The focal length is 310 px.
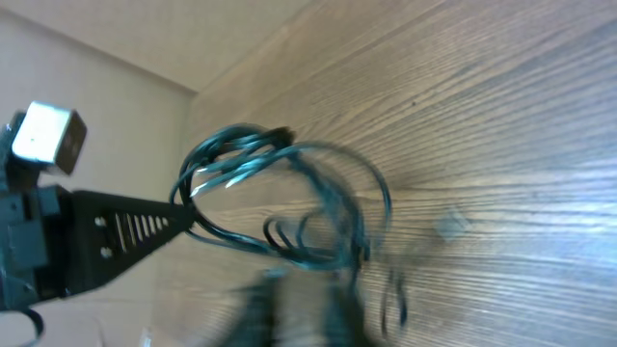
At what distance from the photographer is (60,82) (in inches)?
31.16

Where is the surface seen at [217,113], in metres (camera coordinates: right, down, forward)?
(-0.229, -0.151, 0.808)

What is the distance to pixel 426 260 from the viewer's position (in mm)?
310

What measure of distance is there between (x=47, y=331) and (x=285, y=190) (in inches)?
25.64

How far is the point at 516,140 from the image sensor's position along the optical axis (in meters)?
0.274

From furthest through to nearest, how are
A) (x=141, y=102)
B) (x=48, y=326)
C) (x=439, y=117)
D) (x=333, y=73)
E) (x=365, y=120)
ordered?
(x=141, y=102) → (x=48, y=326) → (x=333, y=73) → (x=365, y=120) → (x=439, y=117)

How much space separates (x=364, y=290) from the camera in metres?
0.357

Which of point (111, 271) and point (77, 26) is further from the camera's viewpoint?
point (77, 26)

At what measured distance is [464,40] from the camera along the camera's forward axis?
33.2cm

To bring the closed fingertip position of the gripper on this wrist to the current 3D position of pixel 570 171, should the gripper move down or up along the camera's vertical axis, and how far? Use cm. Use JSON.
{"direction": "up", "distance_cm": 3.5}

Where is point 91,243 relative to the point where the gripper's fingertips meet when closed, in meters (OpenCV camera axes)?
(-0.138, 0.011, 0.104)

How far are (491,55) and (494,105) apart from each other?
0.054 m

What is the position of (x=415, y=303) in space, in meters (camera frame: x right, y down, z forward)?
(0.109, 0.131, 0.309)

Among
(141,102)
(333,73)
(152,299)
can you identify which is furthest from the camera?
(141,102)

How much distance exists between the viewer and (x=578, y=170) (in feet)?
0.777

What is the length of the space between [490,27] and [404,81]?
100mm

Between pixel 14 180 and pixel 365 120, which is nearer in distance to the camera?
pixel 14 180

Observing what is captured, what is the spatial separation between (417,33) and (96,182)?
32.98 inches

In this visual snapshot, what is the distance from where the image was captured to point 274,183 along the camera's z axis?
54.0 cm

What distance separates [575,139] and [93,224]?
0.358 meters

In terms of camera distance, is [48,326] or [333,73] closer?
[333,73]

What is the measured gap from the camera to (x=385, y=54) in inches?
16.31

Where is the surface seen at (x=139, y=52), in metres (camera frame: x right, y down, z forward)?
(-0.429, -0.307, 0.800)

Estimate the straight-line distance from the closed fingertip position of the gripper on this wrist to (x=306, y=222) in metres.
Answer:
0.363

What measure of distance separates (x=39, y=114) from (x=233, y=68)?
0.623 metres

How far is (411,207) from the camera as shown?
13.21 inches

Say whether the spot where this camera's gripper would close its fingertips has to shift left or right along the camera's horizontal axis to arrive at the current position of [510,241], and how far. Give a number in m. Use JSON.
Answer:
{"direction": "right", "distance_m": 0.172}
